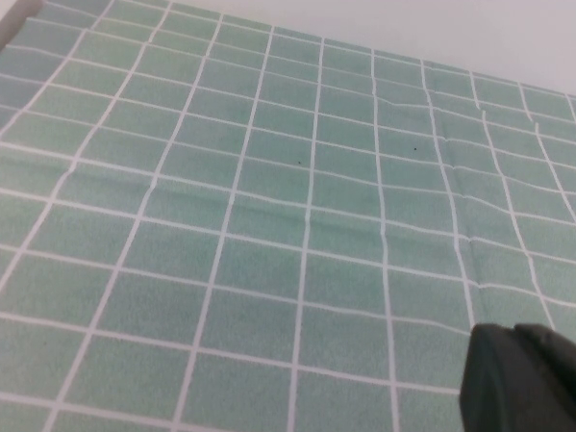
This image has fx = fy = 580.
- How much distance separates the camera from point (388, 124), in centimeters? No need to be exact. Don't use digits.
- forty-nine centimetres
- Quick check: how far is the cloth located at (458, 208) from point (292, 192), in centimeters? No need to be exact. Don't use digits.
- twelve centimetres
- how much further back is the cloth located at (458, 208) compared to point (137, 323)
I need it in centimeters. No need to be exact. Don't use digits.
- thirteen centimetres
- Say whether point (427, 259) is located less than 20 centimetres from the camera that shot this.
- no
